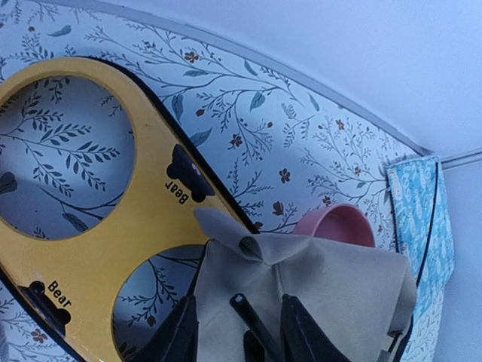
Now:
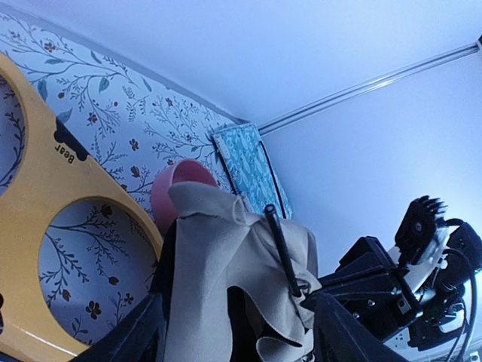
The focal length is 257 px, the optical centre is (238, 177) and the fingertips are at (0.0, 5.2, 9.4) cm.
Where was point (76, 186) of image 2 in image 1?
[182, 231]
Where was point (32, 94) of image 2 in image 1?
[148, 119]
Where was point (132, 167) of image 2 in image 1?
[276, 203]
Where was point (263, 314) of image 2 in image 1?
out of view
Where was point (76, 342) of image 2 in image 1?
out of view
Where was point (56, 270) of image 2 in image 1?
[149, 296]
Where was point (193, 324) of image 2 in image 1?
out of view
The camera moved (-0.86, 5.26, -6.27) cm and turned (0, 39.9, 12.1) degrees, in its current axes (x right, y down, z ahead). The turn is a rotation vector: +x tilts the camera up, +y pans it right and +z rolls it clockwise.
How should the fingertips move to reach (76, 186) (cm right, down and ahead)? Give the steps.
In image 1: (182, 231)
Lens distortion: too large to triangulate
Depth by eye ≈ 18.0 cm
Right of the camera ≈ -13.2 cm
Down from the camera ≈ 0.7 cm
Offset = (right, down, depth) − fingertips = (-13.2, 0.7, 18.0) − (0.0, 5.2, 9.4) = (-13.2, -4.5, 8.6) cm
If I closed now, would that point be between the fingertips? no
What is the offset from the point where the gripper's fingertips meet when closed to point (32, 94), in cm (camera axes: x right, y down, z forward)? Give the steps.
In image 1: (148, 119)
Lens distortion: too large to triangulate
Depth by eye ≈ 15.9 cm
Right of the camera ≈ -17.3 cm
Down from the camera ≈ -6.9 cm
Offset = (right, down, depth) − fingertips = (-17.3, -6.9, 15.9) − (0.0, 5.2, 9.4) = (-17.3, -12.1, 6.5) cm
If I closed now, would that point be between the fingertips? no
